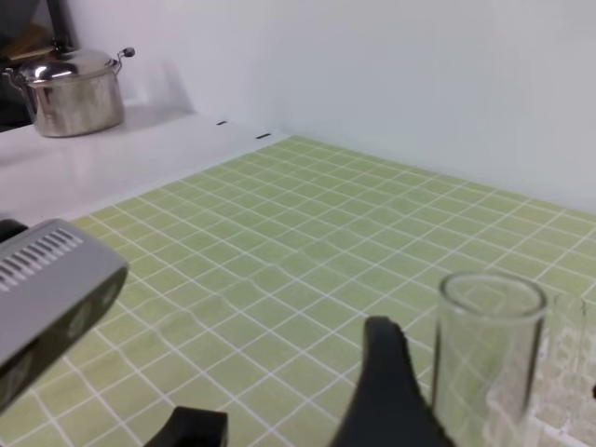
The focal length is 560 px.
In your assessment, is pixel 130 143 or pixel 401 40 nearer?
pixel 401 40

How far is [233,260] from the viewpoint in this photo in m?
0.668

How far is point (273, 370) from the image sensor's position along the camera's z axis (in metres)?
0.495

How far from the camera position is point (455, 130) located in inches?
31.84

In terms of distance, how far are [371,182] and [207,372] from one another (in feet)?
1.440

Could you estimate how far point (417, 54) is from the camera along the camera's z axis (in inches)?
31.77

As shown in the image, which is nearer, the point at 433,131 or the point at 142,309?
the point at 142,309

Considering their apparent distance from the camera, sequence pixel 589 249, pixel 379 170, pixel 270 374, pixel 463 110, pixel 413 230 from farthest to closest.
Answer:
pixel 379 170 → pixel 463 110 → pixel 413 230 → pixel 589 249 → pixel 270 374

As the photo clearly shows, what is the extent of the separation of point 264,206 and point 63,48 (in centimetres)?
77.7

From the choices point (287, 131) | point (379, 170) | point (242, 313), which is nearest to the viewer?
point (242, 313)

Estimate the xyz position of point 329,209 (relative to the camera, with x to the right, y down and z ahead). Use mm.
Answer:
(56, -41, 770)

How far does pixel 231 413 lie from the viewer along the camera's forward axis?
1.493 ft

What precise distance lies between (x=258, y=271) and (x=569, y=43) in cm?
44.1

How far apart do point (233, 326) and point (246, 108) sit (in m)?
0.693

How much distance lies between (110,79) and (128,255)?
650 mm

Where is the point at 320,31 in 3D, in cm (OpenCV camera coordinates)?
(5.3, -33.8, 92.5)

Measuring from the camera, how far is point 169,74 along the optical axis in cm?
131.7

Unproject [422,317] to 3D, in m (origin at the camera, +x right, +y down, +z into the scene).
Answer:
(0.129, 0.075, 0.545)

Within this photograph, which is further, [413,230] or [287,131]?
[287,131]

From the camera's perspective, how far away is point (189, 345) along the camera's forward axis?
1.751ft

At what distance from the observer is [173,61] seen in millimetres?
1284

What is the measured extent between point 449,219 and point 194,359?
37.8 centimetres

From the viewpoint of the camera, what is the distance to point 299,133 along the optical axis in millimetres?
1057
